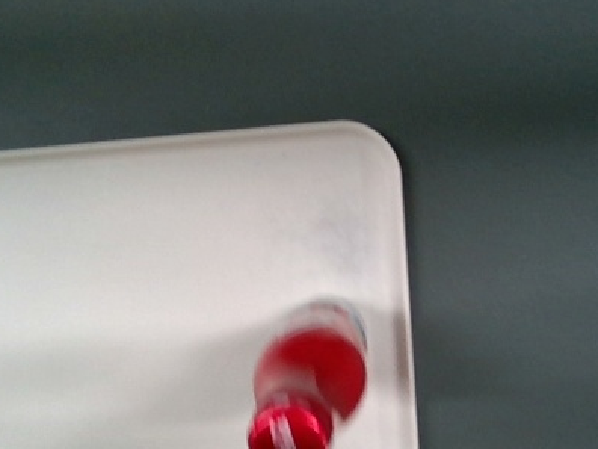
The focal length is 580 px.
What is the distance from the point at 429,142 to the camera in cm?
36.1

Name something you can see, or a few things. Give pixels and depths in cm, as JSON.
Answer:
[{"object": "tray", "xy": [62, 297], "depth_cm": 38.2}, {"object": "bottle", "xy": [305, 393], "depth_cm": 20.0}]

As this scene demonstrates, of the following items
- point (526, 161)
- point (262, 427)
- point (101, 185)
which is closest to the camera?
point (262, 427)

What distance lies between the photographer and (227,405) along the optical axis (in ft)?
1.22

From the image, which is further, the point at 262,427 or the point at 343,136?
the point at 343,136

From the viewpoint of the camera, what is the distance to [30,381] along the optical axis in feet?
1.26

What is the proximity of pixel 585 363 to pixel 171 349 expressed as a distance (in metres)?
0.26

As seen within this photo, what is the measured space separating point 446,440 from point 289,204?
18.1cm

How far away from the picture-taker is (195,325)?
37.4 centimetres

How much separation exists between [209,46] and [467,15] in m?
0.16

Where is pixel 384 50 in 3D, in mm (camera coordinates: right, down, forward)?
(52, -105, 364)

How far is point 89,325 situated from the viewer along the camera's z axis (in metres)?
0.38

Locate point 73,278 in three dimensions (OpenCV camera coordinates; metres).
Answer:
(-0.146, 0.036, 0.382)

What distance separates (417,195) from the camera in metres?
0.36

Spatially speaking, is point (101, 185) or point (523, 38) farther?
point (101, 185)

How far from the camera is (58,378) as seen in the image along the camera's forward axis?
38.3cm

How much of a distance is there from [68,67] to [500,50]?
0.27 metres

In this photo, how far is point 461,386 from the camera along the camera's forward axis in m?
0.36
